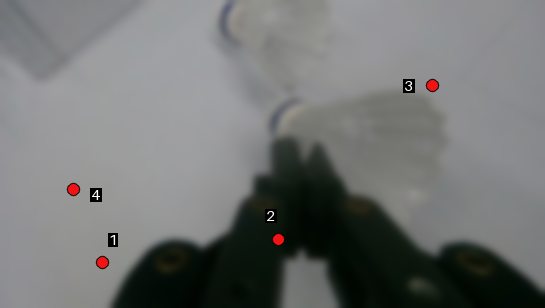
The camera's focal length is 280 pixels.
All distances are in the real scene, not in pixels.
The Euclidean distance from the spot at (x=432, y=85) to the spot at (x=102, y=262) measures 234 millimeters.
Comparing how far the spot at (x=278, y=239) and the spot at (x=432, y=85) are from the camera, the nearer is the spot at (x=278, y=239).
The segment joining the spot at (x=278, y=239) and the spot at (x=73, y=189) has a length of 183 millimeters.
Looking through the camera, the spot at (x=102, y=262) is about 165 millimeters away.
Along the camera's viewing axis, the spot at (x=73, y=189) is 186 millimeters out.
